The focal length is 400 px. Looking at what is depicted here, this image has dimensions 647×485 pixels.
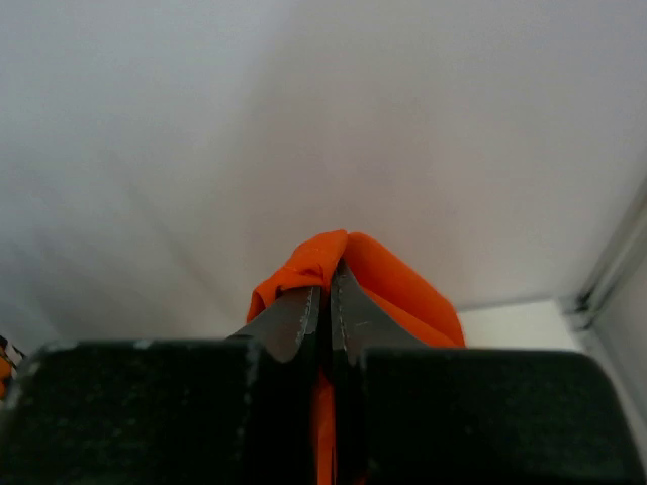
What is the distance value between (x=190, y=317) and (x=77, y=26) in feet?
1.177

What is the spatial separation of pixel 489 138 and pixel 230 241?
291 millimetres

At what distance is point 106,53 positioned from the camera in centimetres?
31.4

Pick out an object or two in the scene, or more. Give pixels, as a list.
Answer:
- fabric [389, 288]

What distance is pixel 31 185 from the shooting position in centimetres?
38.9

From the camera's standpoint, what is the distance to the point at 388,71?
0.337 meters

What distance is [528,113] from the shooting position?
14.57 inches

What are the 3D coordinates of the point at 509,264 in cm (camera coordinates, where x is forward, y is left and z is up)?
(50.5, -21.6, -3.4)

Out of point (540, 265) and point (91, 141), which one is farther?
point (540, 265)

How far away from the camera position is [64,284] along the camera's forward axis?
48.5 cm

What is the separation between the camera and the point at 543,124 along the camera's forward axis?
0.379 m

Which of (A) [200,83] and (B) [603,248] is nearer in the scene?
(A) [200,83]

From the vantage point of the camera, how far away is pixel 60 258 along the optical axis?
454mm

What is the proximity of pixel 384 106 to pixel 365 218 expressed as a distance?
128 mm

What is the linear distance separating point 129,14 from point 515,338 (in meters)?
0.635

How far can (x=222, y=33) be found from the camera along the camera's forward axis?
1.017ft

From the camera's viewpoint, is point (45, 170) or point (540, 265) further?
point (540, 265)

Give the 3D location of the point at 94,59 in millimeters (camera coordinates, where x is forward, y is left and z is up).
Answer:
(316, 195, 142)
